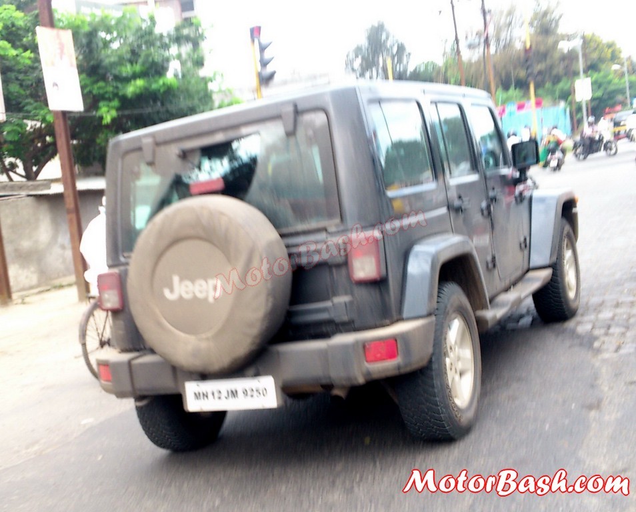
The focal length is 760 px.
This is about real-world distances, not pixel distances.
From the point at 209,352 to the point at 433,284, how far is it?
3.73 feet

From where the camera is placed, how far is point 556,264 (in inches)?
240

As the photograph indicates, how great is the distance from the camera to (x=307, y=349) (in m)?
3.61

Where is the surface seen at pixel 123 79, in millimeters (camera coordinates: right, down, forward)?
(-4958, -4499, 19469)

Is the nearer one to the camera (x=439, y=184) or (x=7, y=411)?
(x=439, y=184)

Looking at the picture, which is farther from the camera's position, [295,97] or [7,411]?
[7,411]

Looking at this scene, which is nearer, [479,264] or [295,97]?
[295,97]

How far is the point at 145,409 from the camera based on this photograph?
4398mm

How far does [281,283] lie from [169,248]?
0.58 m

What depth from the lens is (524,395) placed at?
4.71 m

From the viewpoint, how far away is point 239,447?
4590 mm

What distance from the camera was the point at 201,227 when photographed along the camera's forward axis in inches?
141

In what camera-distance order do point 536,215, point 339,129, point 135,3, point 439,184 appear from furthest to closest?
point 135,3, point 536,215, point 439,184, point 339,129

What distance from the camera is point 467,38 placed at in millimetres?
56000

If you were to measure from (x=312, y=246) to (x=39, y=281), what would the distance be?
12867mm

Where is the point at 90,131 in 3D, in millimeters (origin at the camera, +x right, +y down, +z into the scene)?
(-6014, -3302, 20156)

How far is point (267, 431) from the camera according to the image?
4809 mm

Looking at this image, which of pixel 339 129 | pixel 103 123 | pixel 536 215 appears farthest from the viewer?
pixel 103 123

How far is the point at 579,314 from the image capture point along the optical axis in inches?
261

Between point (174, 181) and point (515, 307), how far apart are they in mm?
2427

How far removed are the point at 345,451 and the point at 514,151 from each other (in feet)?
9.73

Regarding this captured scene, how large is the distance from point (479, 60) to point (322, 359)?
61580 mm

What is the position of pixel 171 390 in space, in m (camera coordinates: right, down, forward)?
(-0.76, 0.69, 3.95)
